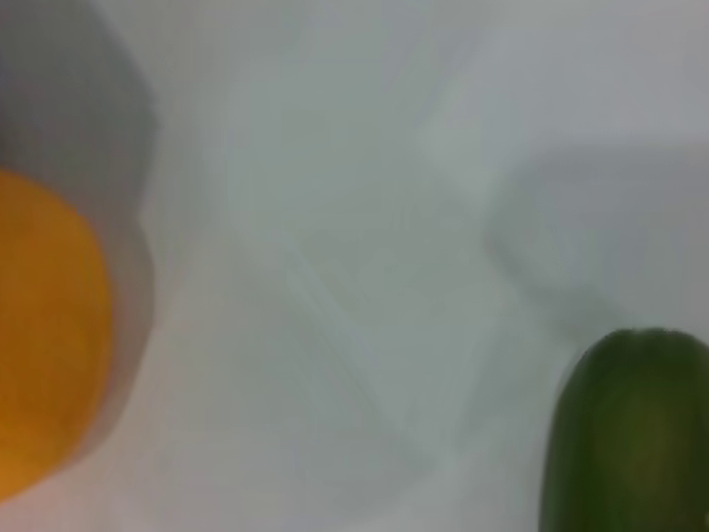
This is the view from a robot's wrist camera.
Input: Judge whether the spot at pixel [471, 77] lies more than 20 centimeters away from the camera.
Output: Yes.
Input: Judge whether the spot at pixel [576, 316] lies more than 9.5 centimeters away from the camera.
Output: Yes.
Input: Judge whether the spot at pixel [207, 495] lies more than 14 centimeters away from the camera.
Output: Yes.
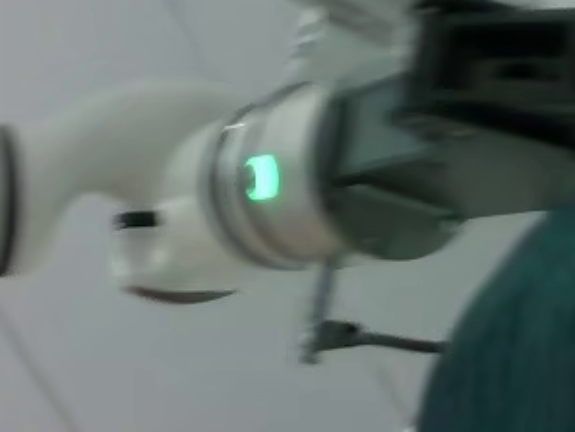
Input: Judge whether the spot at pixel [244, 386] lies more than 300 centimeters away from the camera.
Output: No.
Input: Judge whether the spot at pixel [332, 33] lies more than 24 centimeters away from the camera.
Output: Yes.
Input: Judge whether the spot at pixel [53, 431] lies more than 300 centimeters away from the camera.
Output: No.
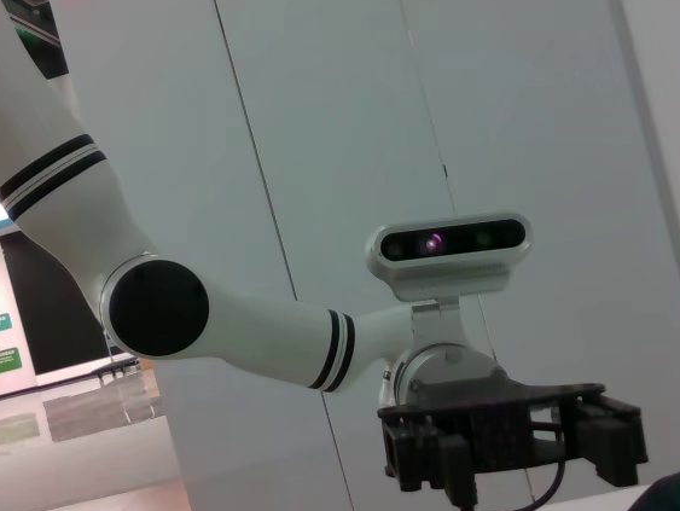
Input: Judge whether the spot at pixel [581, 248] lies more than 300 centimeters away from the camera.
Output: No.
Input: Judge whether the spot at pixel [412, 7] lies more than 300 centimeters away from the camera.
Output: No.
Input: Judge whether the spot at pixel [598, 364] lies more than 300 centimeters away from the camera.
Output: No.
